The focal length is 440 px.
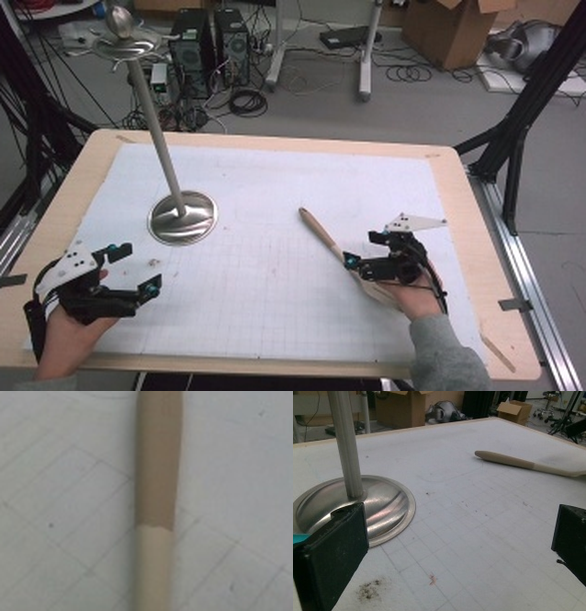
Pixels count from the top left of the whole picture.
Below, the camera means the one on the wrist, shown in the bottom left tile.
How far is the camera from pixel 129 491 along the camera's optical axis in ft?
0.679

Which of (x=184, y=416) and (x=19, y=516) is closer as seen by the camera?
(x=19, y=516)

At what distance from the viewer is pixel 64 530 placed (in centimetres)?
19.6

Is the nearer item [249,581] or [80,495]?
[249,581]

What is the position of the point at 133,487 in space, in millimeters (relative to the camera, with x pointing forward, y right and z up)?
(208, -7, 6)

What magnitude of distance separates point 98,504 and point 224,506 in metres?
0.056

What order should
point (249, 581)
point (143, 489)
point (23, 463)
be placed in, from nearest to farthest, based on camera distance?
1. point (249, 581)
2. point (143, 489)
3. point (23, 463)

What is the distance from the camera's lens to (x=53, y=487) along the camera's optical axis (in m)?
0.212

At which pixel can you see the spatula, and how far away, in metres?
(155,538), 0.187 metres

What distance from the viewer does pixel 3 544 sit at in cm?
19.3

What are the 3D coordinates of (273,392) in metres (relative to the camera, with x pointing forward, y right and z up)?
(0.242, 0.065, 0.056)

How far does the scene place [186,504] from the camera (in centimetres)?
20.0

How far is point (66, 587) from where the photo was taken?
17.8cm

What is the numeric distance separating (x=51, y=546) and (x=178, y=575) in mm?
56

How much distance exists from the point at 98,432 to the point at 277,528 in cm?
10.2

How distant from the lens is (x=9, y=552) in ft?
0.625

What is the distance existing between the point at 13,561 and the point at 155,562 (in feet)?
0.203

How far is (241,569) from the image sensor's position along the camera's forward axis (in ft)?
0.587
